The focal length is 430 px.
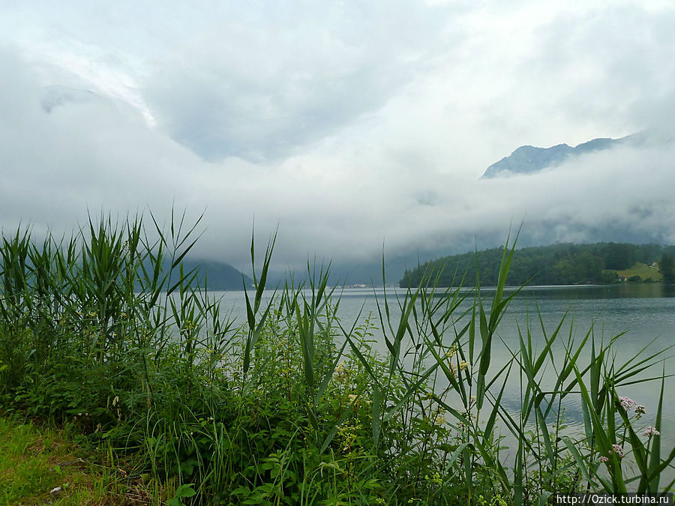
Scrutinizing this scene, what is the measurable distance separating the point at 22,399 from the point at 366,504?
354cm

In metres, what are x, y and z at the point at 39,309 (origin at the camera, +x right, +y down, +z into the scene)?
(-3.18, 0.60, 4.58)

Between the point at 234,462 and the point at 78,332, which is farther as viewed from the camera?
the point at 78,332

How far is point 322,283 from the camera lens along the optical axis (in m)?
3.49

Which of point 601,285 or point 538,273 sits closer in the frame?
point 538,273

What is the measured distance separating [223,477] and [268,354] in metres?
0.83

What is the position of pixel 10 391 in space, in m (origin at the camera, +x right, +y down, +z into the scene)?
(-3.20, 1.36, 4.20)

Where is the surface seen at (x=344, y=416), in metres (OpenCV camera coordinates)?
(0.04, 0.93, 2.44)

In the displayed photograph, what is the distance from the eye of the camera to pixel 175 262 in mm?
3727

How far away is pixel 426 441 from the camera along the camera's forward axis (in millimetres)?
2809

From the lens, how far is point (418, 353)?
3.33m

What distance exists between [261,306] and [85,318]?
1870 mm

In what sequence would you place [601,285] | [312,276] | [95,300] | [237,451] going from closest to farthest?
[237,451], [312,276], [95,300], [601,285]

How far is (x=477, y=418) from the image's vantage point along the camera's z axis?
7.91ft

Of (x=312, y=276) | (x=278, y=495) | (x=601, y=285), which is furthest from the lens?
(x=601, y=285)

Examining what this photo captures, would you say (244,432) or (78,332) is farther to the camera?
(78,332)

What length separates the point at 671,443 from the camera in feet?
20.5

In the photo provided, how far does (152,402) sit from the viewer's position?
3.27 m

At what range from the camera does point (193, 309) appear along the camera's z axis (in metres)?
3.98

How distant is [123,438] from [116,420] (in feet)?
0.47

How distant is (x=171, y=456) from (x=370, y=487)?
4.88 feet

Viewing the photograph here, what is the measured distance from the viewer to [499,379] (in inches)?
411

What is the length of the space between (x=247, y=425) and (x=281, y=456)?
53cm
